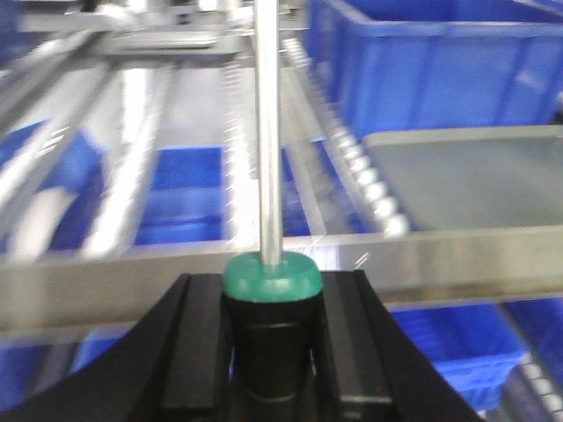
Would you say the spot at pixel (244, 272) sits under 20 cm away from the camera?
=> Yes.
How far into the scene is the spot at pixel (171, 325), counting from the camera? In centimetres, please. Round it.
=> 9 cm.
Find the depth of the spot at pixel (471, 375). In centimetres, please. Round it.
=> Roughly 77 cm from the viewpoint.
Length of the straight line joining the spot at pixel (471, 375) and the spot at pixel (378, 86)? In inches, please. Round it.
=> About 21 in.
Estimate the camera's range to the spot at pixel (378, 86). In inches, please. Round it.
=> Around 24 in.
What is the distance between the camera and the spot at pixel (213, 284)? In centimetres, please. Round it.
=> About 11 cm from the camera.
